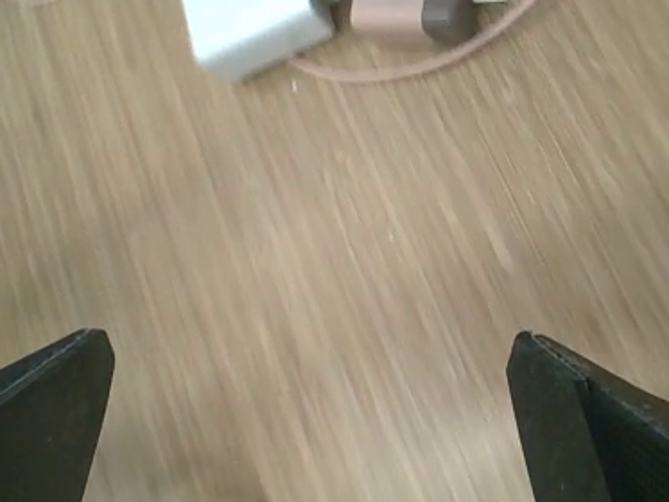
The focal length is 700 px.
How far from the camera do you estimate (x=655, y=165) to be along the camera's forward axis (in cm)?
24.2

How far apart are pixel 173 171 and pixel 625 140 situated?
0.652 ft

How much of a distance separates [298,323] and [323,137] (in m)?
0.08

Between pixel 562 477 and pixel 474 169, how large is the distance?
0.548 feet

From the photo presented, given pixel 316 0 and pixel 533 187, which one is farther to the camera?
pixel 316 0

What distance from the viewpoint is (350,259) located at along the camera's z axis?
0.953 feet

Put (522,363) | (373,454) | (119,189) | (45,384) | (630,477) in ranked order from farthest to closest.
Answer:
(119,189)
(373,454)
(522,363)
(45,384)
(630,477)

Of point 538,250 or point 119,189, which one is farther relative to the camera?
point 119,189

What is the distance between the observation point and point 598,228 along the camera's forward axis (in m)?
0.25

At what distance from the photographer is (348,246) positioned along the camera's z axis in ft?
0.96

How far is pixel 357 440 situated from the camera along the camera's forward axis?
28.3 centimetres

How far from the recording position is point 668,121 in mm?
242

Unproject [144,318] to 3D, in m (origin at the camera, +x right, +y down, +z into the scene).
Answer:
(-0.092, 0.033, 0.336)

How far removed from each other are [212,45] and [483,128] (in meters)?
0.12

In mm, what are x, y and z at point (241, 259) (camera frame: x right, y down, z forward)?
(-42, 4, 314)

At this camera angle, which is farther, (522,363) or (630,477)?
(522,363)

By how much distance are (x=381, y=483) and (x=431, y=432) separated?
3.0 cm

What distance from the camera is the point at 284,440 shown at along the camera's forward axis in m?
0.30

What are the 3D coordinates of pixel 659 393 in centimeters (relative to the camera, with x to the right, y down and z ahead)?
(10.9, 4.8, 23.7)

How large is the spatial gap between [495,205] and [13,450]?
0.20 m

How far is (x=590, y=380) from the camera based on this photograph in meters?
0.11

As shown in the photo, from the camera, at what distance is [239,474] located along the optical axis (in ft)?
1.01

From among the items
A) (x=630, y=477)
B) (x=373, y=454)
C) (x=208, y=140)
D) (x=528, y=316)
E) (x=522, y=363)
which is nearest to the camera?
(x=630, y=477)
